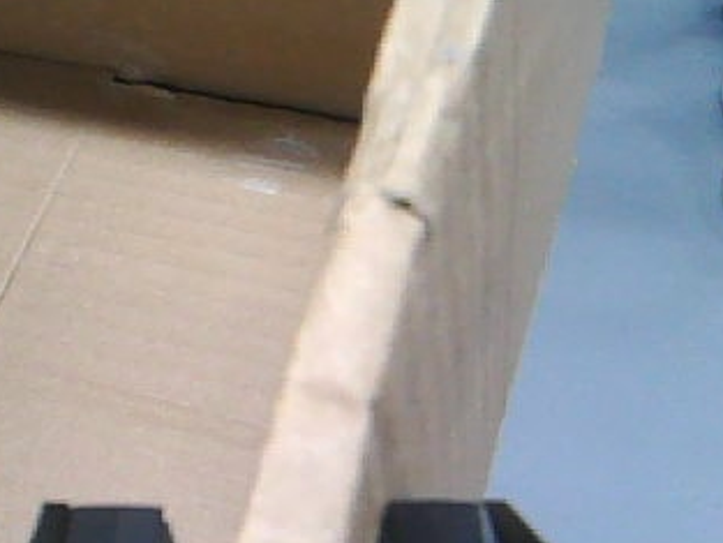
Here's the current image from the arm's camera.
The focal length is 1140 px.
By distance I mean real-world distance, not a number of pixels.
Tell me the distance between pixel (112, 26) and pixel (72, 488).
13.4 cm
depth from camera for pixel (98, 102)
36.4 cm
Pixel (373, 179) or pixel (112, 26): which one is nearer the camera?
pixel (373, 179)
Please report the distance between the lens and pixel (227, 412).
33.6 cm
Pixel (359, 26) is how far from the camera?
32.4 cm
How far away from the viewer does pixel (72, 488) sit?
28.1 cm
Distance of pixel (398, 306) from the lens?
10.8 cm
